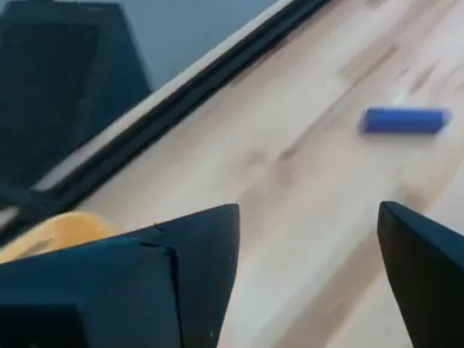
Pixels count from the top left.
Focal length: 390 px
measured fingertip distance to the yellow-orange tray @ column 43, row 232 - 22.8cm.
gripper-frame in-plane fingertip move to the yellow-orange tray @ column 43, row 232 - Left: 16.7cm and down: 8.5cm.
